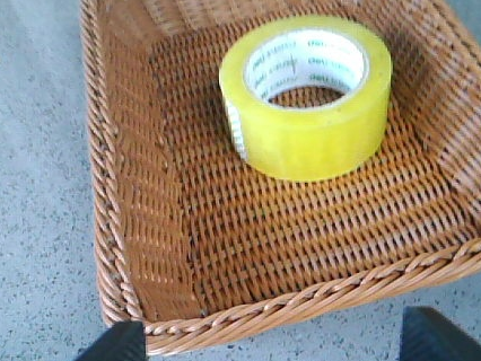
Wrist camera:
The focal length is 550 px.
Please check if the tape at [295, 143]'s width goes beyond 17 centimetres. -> no
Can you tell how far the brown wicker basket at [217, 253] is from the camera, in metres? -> Estimated at 0.332 metres.
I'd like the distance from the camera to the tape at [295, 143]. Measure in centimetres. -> I'd estimate 33.2 centimetres.
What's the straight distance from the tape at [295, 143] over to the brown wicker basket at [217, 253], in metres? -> Approximately 0.081 metres.
